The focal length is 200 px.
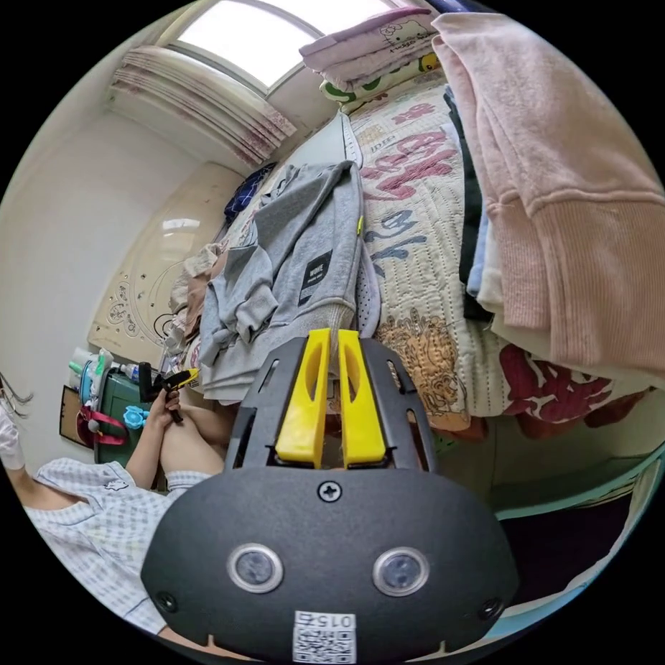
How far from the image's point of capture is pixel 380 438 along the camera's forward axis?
0.063 metres

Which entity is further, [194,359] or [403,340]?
[194,359]

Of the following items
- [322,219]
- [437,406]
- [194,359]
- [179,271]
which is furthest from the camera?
[179,271]

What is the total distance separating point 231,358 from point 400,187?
1.681 ft

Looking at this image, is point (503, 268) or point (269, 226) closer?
point (503, 268)

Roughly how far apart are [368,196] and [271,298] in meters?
0.292

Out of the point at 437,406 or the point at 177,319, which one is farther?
the point at 177,319

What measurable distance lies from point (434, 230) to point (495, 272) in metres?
0.146

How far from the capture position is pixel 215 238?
66.54 inches

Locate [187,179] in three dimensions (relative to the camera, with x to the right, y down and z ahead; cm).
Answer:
(-162.8, -172.3, 152.1)

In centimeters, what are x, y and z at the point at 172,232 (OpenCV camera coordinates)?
(-150.8, -95.6, 141.5)

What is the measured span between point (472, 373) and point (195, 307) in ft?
3.872

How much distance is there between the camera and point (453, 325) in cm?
18.6

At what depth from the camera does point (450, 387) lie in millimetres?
187

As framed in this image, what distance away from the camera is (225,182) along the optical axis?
1.804 meters

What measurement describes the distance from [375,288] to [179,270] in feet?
6.188

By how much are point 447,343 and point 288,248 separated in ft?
1.268

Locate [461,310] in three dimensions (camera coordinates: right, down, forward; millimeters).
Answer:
(134, -23, 184)

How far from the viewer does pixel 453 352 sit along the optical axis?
18.6 cm

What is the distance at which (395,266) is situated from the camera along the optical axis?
10.16 inches

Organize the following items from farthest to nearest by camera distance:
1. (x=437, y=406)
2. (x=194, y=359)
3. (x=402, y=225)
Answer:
(x=194, y=359), (x=402, y=225), (x=437, y=406)

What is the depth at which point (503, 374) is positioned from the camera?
15.2 cm

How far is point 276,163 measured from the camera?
69.40 inches
